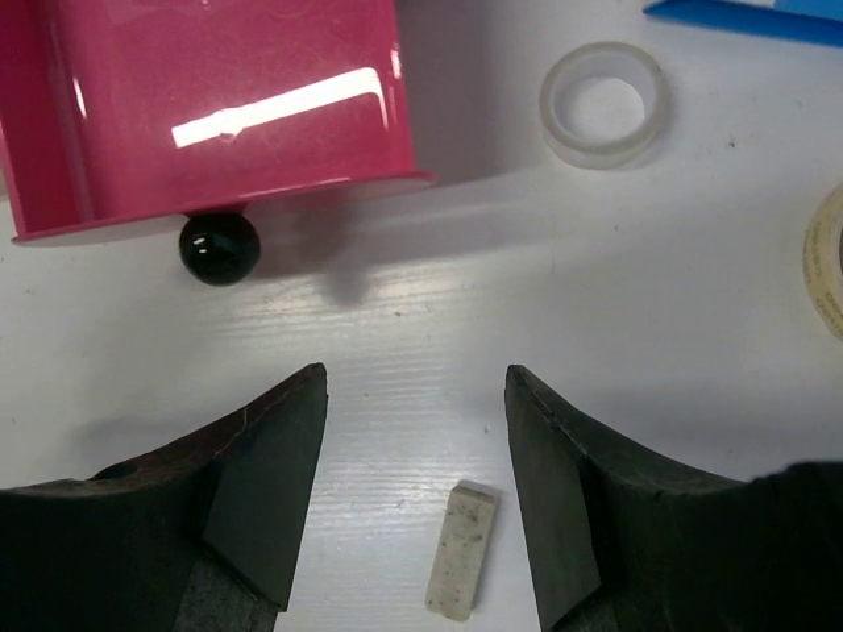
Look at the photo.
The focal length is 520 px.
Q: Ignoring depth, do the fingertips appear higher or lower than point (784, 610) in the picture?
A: Higher.
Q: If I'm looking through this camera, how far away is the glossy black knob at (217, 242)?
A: 0.193 m.
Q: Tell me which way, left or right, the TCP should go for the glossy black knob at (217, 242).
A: Left.
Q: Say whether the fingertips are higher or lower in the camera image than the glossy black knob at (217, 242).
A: Lower.
